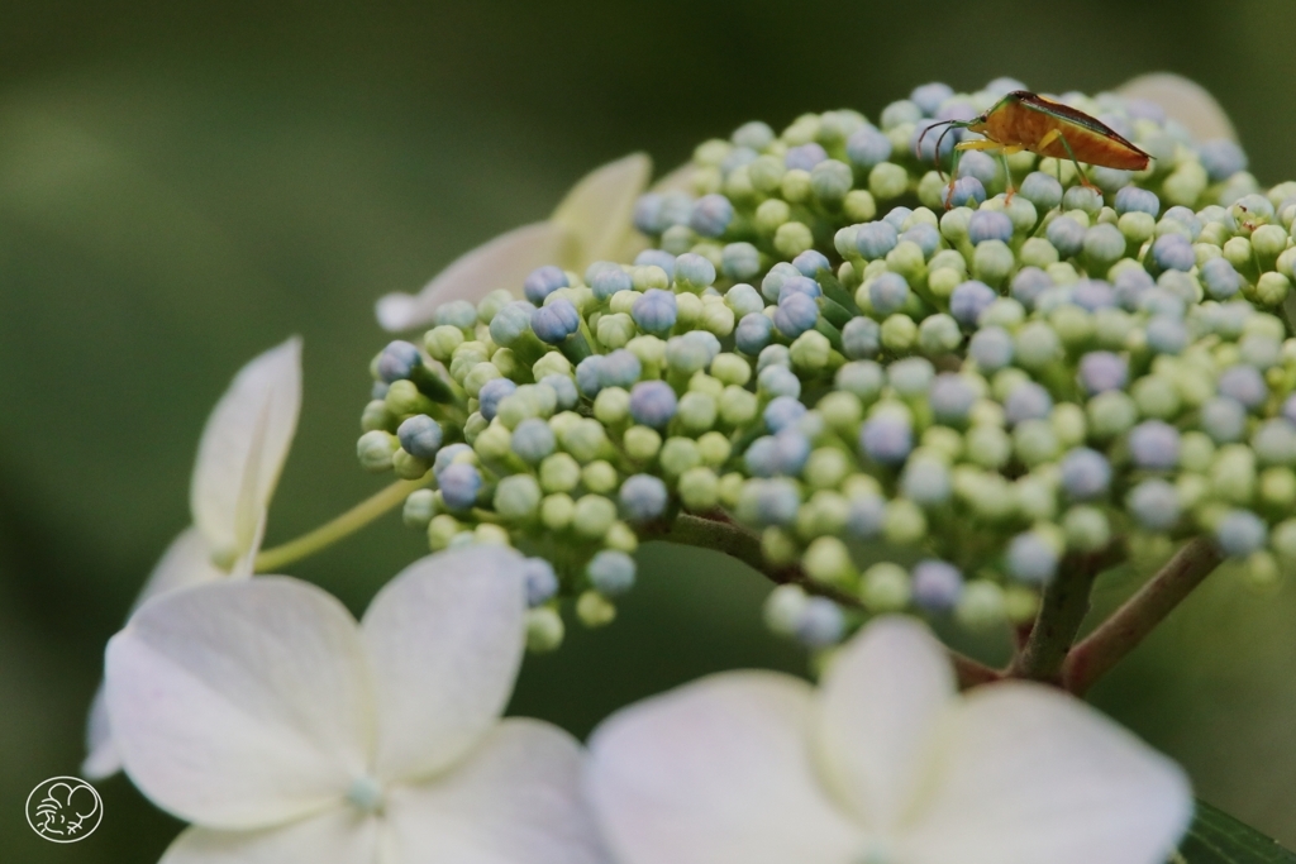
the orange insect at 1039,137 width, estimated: 0.6 cm
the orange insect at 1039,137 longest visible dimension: 1.3 cm
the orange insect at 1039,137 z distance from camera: 11.3 cm
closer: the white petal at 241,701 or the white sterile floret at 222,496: the white petal
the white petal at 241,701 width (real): 1.3 cm
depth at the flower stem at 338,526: 12.5 cm
